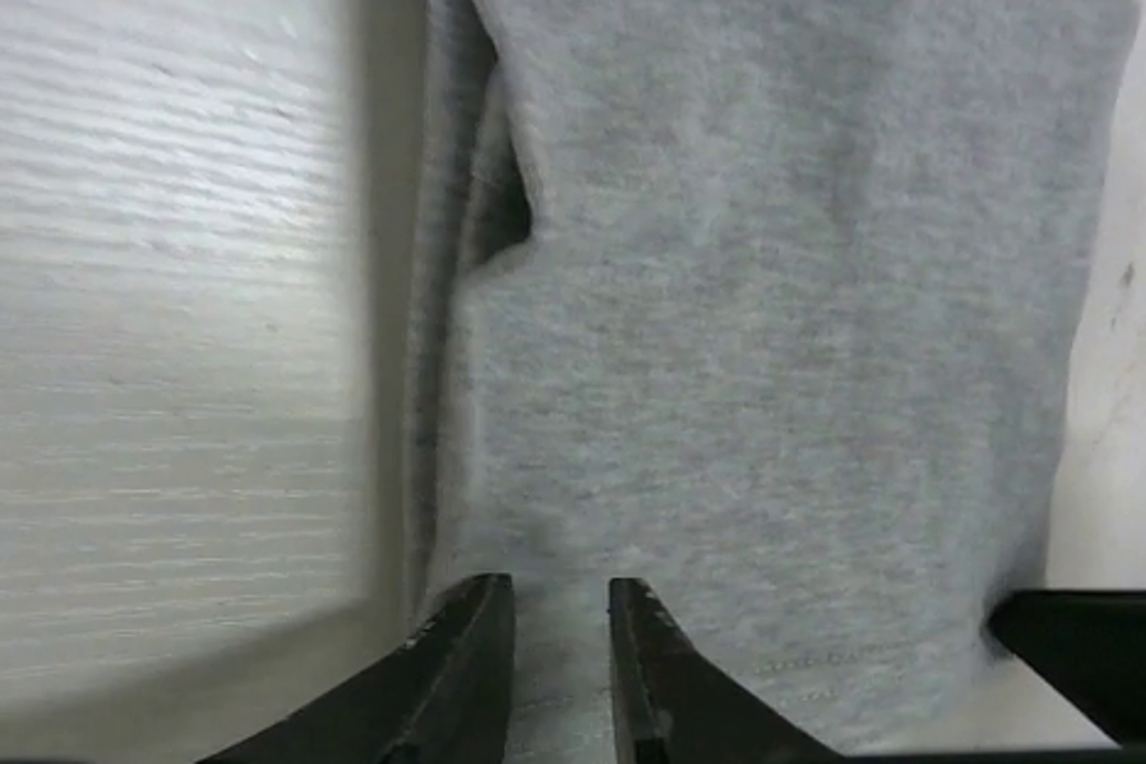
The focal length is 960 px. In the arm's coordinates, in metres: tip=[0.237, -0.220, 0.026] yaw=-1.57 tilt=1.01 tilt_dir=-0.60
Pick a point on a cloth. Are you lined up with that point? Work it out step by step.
Cloth: pixel (745, 370)
Going straight down, the gripper lands at: (518, 591)
Error right in the picture ≈ 0.048 m
Error up in the picture ≈ 0.036 m
Picture right, in the arm's axes = (cos(yaw), sin(yaw)) = (cos(-1.57), sin(-1.57)) = (0.001, -1.000)
Picture up, in the arm's axes = (-sin(yaw), cos(yaw)) = (1.000, 0.001)
Move = error right × picture right + error up × picture up = 0.048 × (0.001, -1.000) + 0.036 × (1.000, 0.001) = (0.036, -0.048) m
Target = tip + move = (0.237, -0.220) + (0.036, -0.048) = (0.273, -0.268) m
Distance to move = √(0.036² + (-0.048)²) = 0.060 m
Lined up (within 0.02 m)? 0.060 ≥ 0.02, so no
